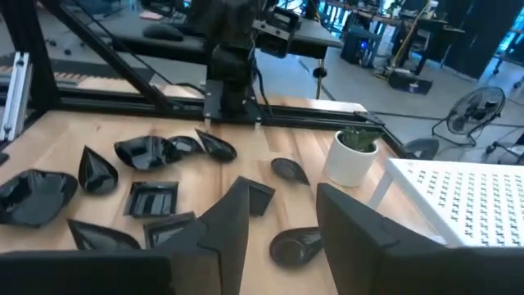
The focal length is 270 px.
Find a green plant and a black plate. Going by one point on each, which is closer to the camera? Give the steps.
Green plant: pixel (357, 138), depth: about 44.4 cm
Black plate: pixel (37, 192), depth: about 31.9 cm
Depths: 31.9 < 44.4
Closer: black plate
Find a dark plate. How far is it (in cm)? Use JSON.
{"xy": [146, 152], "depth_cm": 42.5}
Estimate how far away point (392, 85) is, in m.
3.897
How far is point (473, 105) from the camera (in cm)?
255.5
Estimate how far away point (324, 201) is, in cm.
9.5
